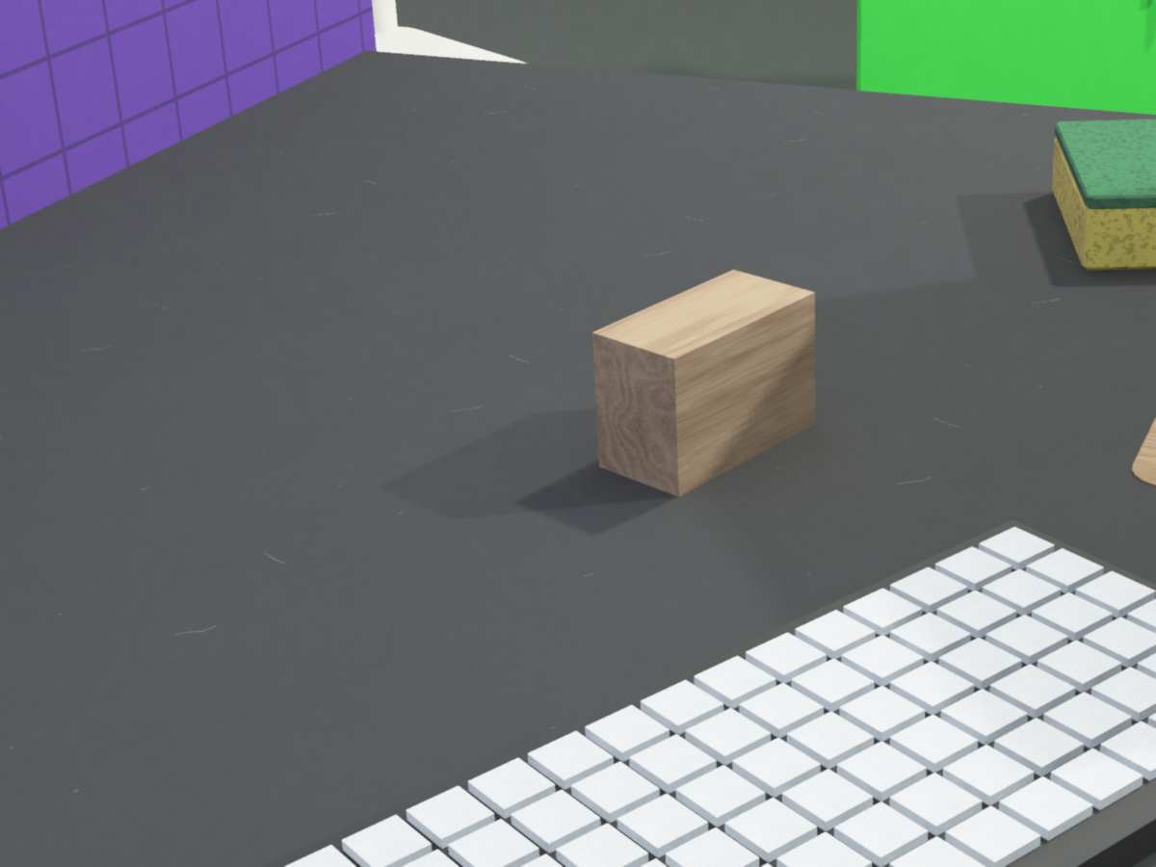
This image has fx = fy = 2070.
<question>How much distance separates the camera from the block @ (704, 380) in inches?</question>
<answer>About 27.7 inches.</answer>
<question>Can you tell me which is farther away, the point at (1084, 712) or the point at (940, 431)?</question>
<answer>The point at (940, 431).</answer>
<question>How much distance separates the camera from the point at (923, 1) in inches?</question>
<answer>About 106.4 inches.</answer>
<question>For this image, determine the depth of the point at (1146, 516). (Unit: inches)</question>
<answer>About 26.8 inches.</answer>
